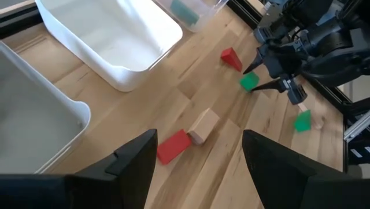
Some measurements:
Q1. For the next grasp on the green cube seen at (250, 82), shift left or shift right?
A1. right

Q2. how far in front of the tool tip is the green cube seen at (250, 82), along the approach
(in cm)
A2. 35.5

